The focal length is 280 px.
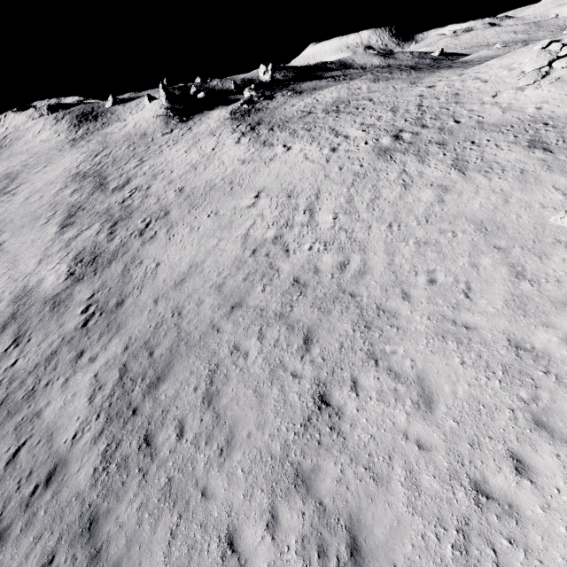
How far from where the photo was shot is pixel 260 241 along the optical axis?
16250mm

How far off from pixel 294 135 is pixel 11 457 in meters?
28.6

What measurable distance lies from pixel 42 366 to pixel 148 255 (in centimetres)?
783

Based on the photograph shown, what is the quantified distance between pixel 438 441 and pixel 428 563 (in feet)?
7.96

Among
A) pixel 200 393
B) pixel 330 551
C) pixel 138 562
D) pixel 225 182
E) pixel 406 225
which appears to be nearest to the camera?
pixel 330 551

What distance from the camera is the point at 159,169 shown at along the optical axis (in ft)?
97.9

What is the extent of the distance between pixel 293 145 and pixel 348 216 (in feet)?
43.7

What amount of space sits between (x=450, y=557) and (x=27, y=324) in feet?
65.4

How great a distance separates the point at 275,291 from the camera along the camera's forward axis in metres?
13.1

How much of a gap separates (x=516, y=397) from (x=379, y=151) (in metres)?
17.6

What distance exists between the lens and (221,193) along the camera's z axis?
21.9 meters

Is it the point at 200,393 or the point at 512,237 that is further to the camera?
the point at 512,237

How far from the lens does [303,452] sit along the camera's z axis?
7891 millimetres

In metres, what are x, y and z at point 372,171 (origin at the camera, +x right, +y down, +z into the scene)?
(5.77, -7.26, 18.36)

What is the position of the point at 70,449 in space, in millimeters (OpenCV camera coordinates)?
(-7081, 5521, 9422)

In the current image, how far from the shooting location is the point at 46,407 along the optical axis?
36.0 feet

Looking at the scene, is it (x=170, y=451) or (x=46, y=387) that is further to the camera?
(x=46, y=387)

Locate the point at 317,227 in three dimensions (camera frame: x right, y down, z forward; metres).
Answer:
(1.91, -3.14, 15.84)

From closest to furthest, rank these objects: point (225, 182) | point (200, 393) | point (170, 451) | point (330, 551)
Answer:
point (330, 551) < point (170, 451) < point (200, 393) < point (225, 182)

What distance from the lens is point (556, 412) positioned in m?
6.84

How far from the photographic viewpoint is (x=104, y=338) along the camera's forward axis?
43.3 feet

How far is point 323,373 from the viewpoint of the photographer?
954 cm

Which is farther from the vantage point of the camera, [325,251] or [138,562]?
[325,251]
